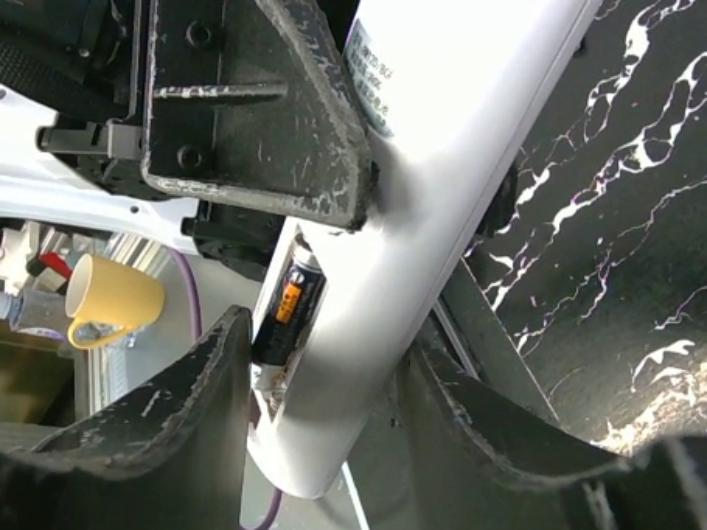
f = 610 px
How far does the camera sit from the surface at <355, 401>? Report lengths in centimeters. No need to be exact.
The depth is 13 cm.
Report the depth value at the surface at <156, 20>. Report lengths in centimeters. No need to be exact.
Maybe 15 cm.
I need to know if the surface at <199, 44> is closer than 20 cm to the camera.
yes
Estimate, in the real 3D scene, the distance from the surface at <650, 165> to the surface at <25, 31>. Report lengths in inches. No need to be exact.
13 in
